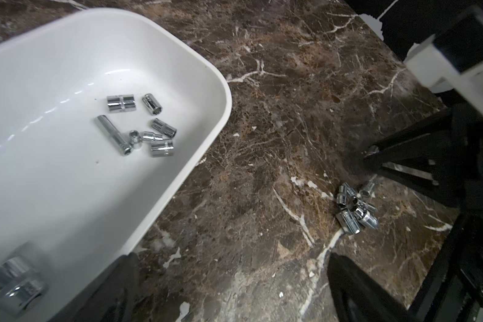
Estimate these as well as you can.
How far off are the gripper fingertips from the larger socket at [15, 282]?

It measures 15.1cm.

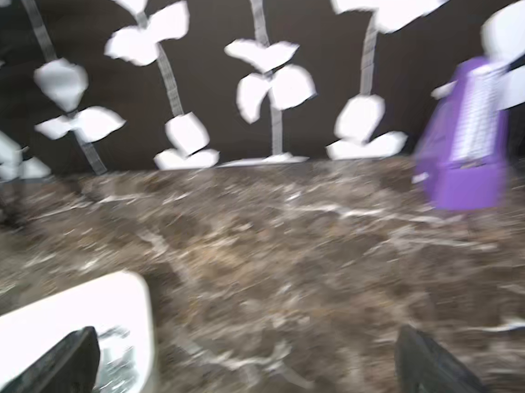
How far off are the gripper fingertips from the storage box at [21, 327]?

It measures 40.5cm.

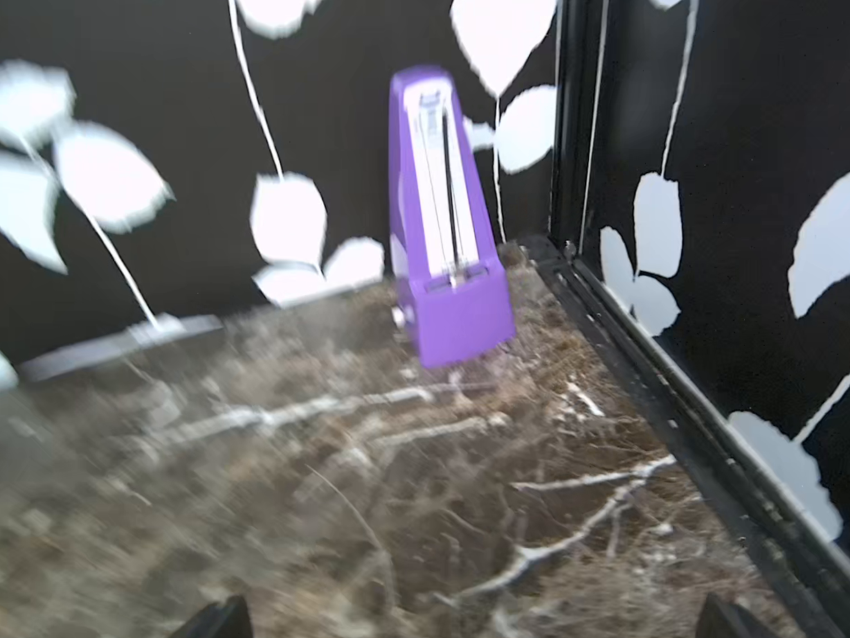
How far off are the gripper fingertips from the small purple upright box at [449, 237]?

It measures 28.5cm.

